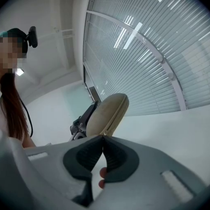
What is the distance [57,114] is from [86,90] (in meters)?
1.373

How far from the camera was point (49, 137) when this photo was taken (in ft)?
5.303

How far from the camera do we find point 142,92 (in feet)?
1.411

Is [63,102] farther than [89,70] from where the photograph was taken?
Yes

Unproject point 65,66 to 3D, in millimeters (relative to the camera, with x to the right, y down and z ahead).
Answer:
(-1797, -1756, 2212)

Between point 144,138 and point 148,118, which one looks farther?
point 148,118

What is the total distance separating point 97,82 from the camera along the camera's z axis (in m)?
1.133

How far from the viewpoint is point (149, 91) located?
1.228 feet

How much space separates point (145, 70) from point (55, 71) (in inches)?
137.40

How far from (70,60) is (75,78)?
92.7cm

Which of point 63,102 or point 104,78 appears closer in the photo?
point 104,78

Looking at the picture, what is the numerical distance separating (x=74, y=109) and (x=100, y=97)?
123.6 centimetres

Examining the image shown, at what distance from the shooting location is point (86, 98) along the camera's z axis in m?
2.189

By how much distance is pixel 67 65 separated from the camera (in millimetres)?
2206

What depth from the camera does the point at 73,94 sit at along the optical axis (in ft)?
6.901

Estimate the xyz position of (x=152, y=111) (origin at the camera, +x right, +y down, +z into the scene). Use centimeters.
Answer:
(36.0, 4.9, 40.3)

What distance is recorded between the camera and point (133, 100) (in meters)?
0.550
